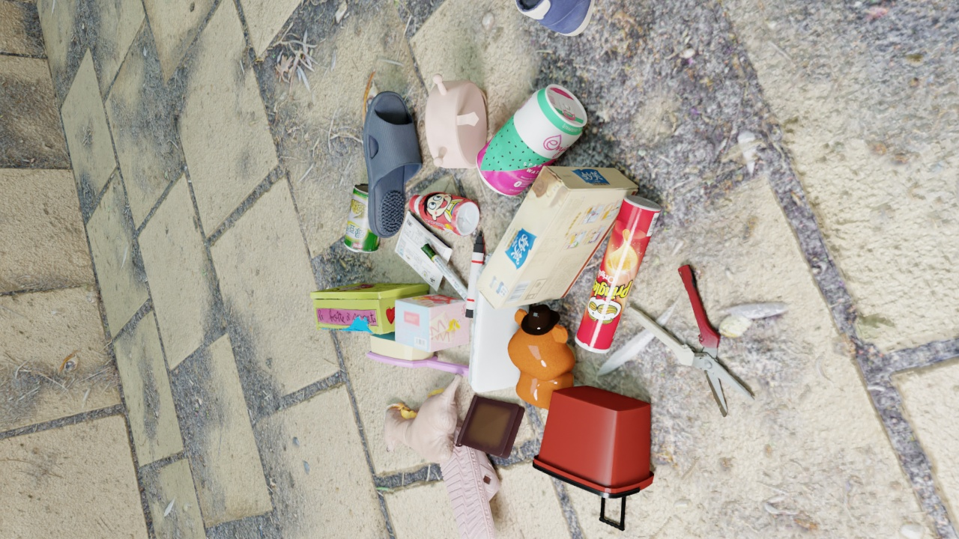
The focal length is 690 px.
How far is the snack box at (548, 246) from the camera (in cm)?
93.3
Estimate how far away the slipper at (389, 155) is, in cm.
121.4
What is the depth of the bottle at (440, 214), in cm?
116.3
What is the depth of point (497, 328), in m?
1.024
